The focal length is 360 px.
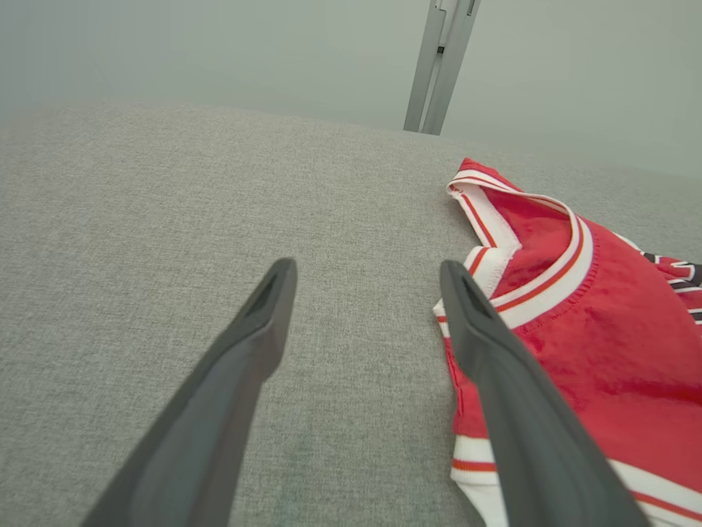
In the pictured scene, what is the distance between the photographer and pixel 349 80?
0.673 meters

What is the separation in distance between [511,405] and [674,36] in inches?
35.19

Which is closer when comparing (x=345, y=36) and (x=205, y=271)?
(x=205, y=271)

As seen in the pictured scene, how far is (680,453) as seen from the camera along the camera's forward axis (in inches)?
6.40

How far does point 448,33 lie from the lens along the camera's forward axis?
0.613 metres

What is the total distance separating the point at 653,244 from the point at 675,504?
223 millimetres

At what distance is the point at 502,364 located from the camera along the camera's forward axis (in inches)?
2.78

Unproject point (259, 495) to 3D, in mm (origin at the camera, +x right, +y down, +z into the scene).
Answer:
(-36, 92, 142)

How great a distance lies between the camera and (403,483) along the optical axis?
151 millimetres

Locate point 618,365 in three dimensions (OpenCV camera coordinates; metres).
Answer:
(0.135, 0.052, 0.176)

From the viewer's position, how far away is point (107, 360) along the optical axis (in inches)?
6.58

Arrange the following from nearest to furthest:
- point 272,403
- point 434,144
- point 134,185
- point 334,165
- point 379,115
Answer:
point 272,403, point 134,185, point 334,165, point 434,144, point 379,115

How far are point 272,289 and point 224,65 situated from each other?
0.710 m

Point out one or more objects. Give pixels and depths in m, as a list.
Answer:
- garment (621, 344): 0.176 m

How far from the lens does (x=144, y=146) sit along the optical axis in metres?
0.307

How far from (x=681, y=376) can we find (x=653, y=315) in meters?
0.033

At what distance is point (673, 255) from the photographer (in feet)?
0.923

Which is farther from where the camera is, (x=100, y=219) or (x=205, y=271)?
(x=100, y=219)
